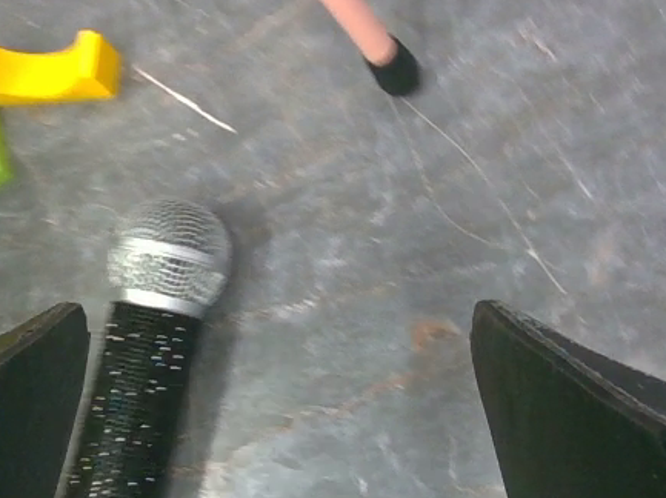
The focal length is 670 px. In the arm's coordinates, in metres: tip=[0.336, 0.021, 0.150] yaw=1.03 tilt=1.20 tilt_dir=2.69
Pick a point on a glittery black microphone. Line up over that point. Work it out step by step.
Glittery black microphone: pixel (171, 252)
Spot straight below the gripper: (364, 377)
Offset right in the picture ≈ -0.067 m
Offset up in the picture ≈ 0.046 m
Picture right, in the arm's axes = (cos(yaw), sin(yaw)) = (cos(1.03), sin(1.03)) = (0.515, 0.857)
Picture up, in the arm's axes = (-sin(yaw), cos(yaw)) = (-0.857, 0.515)
Move = offset right × picture right + offset up × picture up = -0.067 × (0.515, 0.857) + 0.046 × (-0.857, 0.515) = (-0.074, -0.034) m
Target = tip + move = (0.336, 0.021) + (-0.074, -0.034) = (0.262, -0.013) m
Distance to move = √((-0.074)² + (-0.034)²) = 0.081 m
Lined up before moving (within 0.02 m)? 0.081 ≥ 0.02, so no
